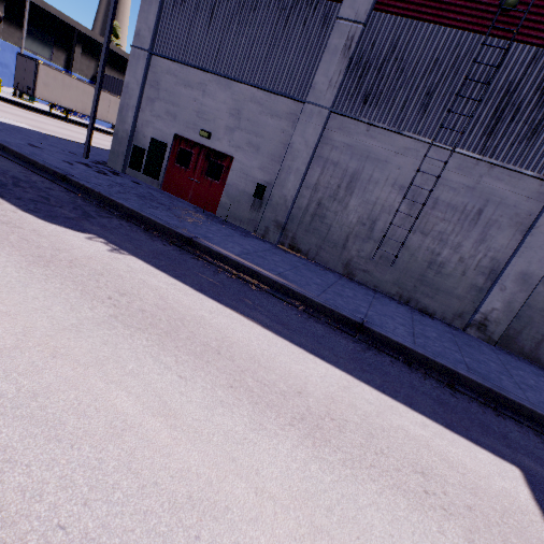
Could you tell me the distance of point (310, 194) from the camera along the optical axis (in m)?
12.9

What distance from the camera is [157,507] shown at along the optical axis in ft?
8.24

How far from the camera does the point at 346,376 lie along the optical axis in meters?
5.86

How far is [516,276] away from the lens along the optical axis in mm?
10845

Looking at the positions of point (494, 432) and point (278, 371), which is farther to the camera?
point (494, 432)

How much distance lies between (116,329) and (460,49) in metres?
12.3

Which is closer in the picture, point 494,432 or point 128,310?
point 128,310

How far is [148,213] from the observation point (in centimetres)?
1016

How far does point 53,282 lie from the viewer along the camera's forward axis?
16.5 ft

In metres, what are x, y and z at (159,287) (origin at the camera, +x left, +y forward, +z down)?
(2.11, 6.32, 0.31)

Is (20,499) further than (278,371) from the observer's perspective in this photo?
No

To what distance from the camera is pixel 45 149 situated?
13.6 metres

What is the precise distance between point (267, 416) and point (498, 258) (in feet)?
33.5

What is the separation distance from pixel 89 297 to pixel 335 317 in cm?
544

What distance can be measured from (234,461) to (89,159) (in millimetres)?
16186

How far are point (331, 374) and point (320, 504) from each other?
2662 millimetres

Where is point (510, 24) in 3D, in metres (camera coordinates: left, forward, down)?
(-6.57, 10.50, -6.81)

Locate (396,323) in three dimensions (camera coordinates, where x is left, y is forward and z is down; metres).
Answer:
(-3.29, 9.30, 1.40)

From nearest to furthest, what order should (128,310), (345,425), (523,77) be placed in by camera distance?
(345,425), (128,310), (523,77)

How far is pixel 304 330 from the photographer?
7079 millimetres

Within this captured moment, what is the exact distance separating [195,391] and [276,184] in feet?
33.8

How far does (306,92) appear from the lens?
12576mm

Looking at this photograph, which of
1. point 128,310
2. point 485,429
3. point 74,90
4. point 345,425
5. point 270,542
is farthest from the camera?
point 74,90
